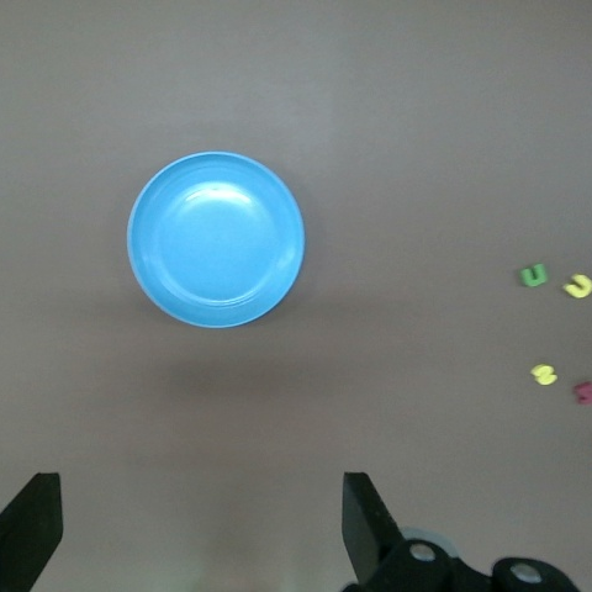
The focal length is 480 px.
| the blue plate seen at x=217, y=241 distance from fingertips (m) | 0.41 |
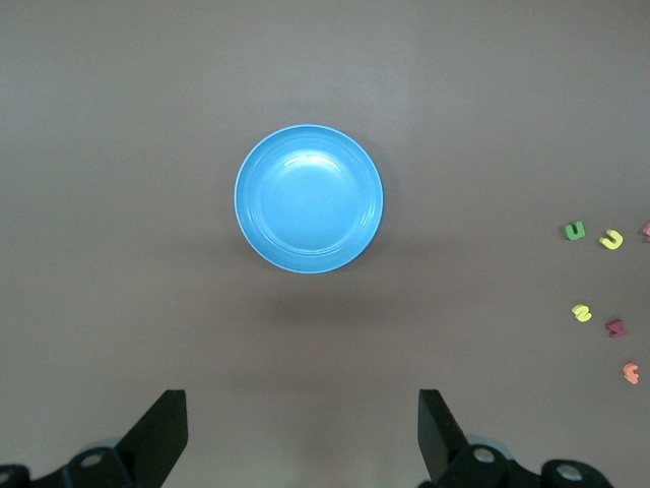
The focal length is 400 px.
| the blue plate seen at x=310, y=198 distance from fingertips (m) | 0.40 |
